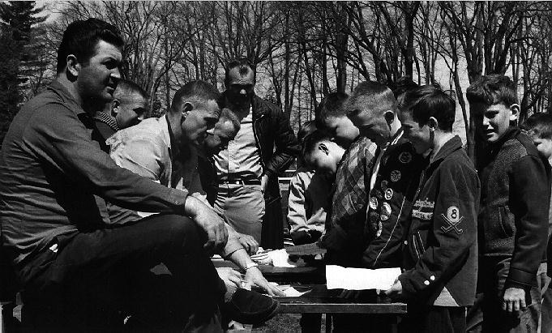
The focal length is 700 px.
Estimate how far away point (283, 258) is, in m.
4.520
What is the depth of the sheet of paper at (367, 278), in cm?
342.6
